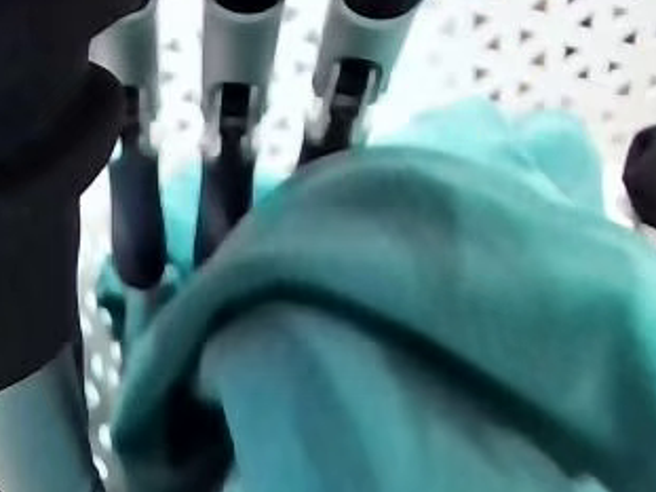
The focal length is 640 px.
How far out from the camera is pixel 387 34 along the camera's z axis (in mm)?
105

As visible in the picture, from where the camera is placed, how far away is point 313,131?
0.130 m

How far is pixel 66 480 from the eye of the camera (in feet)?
0.254

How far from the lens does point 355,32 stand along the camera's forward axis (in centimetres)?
10.5
